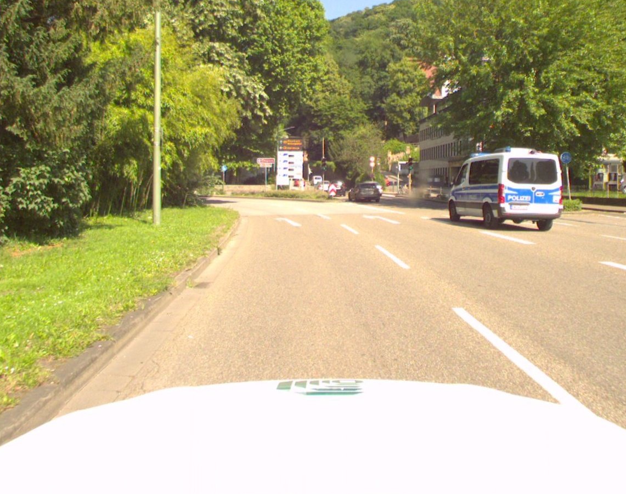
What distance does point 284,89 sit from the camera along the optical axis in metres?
60.3

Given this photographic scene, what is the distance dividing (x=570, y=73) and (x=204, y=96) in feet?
57.3

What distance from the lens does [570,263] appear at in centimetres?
934

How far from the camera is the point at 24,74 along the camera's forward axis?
31.2ft

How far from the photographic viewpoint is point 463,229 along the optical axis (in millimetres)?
15844

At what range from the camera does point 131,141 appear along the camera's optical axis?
1622 centimetres

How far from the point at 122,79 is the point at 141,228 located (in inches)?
157

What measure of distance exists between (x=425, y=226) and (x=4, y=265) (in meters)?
12.5

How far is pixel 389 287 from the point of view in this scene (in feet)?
25.1

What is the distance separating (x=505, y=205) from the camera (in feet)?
50.4

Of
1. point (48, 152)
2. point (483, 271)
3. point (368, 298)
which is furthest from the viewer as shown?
point (48, 152)

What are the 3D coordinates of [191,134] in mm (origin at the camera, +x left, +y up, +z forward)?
(5060, 4621, 21605)

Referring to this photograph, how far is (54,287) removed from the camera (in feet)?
21.7

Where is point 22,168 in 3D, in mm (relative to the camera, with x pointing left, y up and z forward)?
(5502, 1487, 9942)

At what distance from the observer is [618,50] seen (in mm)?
26577

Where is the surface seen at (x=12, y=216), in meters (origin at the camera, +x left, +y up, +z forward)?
(5.59, 0.57, 9.88)

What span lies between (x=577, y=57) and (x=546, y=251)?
18.7 meters

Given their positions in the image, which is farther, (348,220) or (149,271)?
(348,220)

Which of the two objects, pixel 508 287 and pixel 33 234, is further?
pixel 33 234

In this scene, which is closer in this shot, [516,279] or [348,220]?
[516,279]

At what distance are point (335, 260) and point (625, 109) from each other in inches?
878

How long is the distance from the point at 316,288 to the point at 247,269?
1980 mm

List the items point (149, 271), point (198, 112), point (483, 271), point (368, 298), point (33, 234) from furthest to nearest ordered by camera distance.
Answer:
point (198, 112)
point (33, 234)
point (483, 271)
point (149, 271)
point (368, 298)
